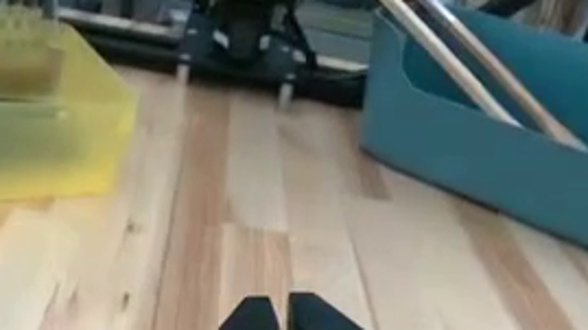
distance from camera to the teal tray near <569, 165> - 54.2 cm
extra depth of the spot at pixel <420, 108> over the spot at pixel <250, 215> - 9.8 cm
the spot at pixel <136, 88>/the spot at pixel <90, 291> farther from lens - the spot at pixel <136, 88>
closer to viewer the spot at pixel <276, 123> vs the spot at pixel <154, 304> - the spot at pixel <154, 304>
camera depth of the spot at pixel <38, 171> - 42.9 cm
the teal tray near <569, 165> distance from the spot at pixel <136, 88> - 38.4 cm
